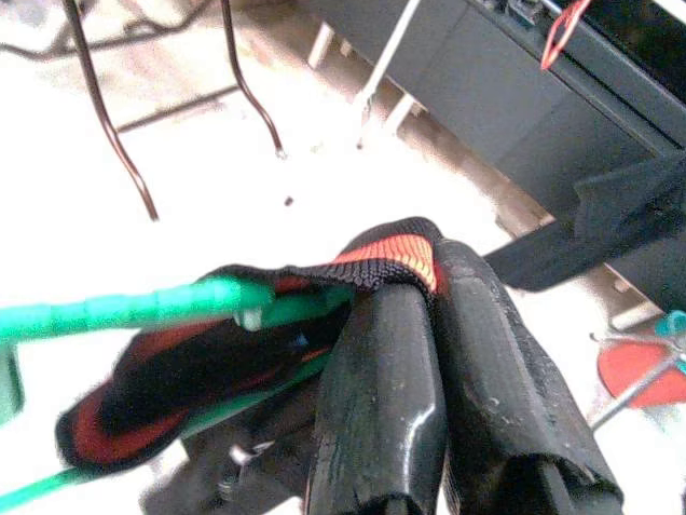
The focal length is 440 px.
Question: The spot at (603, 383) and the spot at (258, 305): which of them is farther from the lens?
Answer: The spot at (603, 383).

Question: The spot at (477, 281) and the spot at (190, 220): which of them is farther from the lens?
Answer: The spot at (190, 220).

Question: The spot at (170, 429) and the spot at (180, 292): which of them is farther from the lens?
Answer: The spot at (170, 429).

